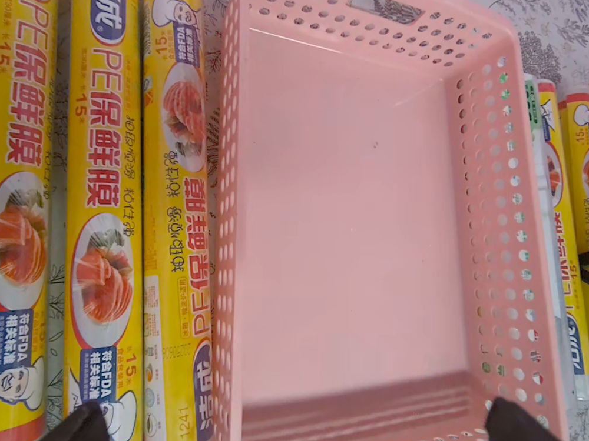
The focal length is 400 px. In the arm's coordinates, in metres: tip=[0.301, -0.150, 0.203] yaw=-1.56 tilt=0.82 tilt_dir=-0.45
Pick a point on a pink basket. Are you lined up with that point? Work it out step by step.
Pink basket: at (386, 314)
Where the gripper would land if lowered straight down: (193, 347)
Gap right in the picture ≈ 0.162 m
Gap up in the picture ≈ 0.012 m
Picture right, in the arm's axes = (cos(yaw), sin(yaw)) = (cos(-1.56), sin(-1.56)) = (0.011, -1.000)
Picture up, in the arm's axes = (-sin(yaw), cos(yaw)) = (1.000, 0.011)
Move = gap right × picture right + gap up × picture up = 0.162 × (0.011, -1.000) + 0.012 × (1.000, 0.011) = (0.014, -0.162) m
Goal = tip + move = (0.301, -0.150) + (0.014, -0.162) = (0.315, -0.312) m
Length of the move = √(0.014² + (-0.162)²) = 0.163 m
Lined up (within 0.02 m)? 0.163 ≥ 0.02, so no
